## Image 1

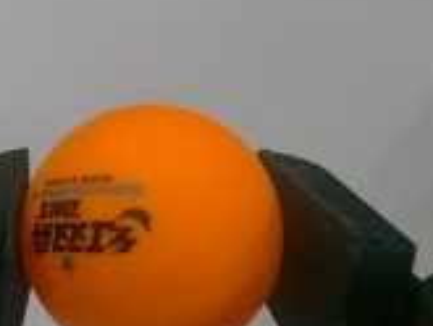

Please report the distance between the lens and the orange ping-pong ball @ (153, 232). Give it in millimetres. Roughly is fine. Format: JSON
{"estimate_mm": 81}

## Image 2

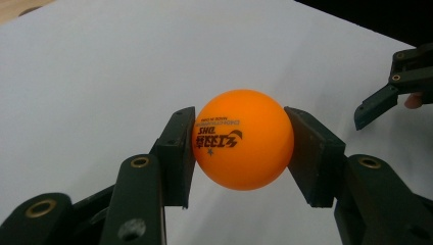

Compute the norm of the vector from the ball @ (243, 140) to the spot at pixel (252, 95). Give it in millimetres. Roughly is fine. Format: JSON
{"estimate_mm": 21}

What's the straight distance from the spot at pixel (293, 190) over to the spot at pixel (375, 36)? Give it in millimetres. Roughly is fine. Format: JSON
{"estimate_mm": 286}

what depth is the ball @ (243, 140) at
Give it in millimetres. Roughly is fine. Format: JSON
{"estimate_mm": 82}

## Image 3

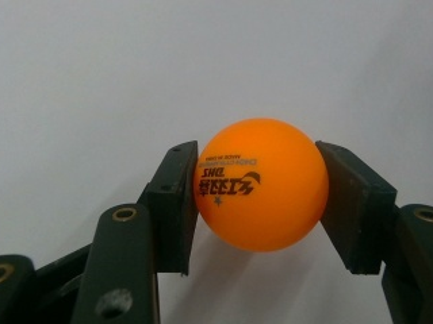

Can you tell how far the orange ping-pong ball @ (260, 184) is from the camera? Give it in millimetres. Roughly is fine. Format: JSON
{"estimate_mm": 75}

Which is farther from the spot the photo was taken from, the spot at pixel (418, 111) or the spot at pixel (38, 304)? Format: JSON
{"estimate": "spot at pixel (418, 111)"}

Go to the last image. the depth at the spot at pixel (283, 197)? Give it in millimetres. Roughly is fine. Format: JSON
{"estimate_mm": 76}

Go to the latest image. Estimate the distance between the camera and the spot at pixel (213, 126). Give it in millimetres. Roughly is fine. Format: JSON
{"estimate_mm": 158}

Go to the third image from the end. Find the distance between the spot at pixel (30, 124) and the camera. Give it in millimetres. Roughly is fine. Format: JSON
{"estimate_mm": 278}

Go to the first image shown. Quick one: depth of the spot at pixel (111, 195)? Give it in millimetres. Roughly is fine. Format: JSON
{"estimate_mm": 82}

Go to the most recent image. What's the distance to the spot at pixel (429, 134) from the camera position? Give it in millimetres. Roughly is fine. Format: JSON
{"estimate_mm": 161}

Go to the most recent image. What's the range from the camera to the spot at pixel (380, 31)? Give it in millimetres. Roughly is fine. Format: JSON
{"estimate_mm": 213}

